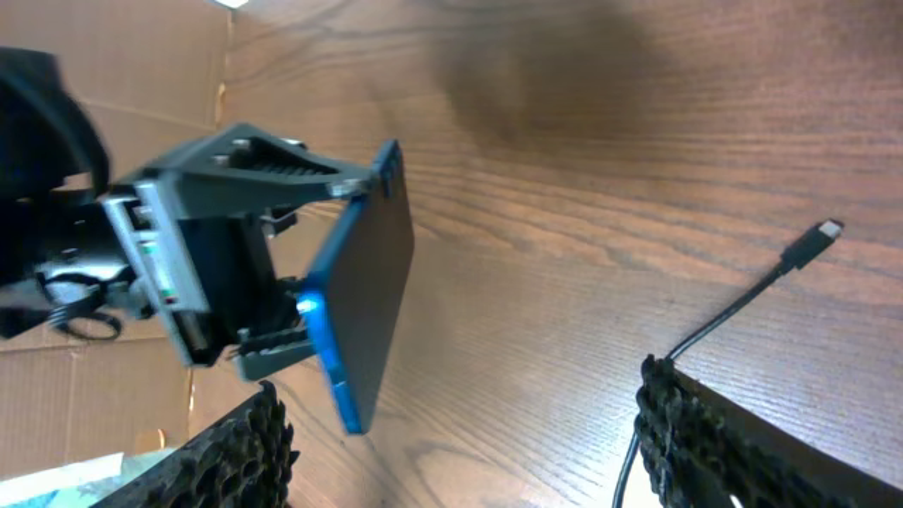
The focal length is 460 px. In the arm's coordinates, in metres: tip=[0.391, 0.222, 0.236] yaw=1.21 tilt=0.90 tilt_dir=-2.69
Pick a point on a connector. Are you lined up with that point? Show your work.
Connector: pixel (823, 233)
Where the gripper would land, going straight down: (723, 355)
Error right in the image ≈ 0.052 m
Error up in the image ≈ 0.067 m
Image right, in the arm's axes = (cos(yaw), sin(yaw)) = (cos(1.21), sin(1.21)) = (0.353, 0.936)
Image up, in the arm's axes = (-sin(yaw), cos(yaw)) = (-0.936, 0.353)
Move = error right · image right + error up · image up = 0.052 · (0.353, 0.936) + 0.067 · (-0.936, 0.353) = (-0.044, 0.072) m
Target = tip + move = (0.391, 0.222) + (-0.044, 0.072) = (0.347, 0.294) m
Length of the move = √((-0.044)² + 0.072²) = 0.084 m
Lined up (within 0.02 m)? 0.084 ≥ 0.02, so no
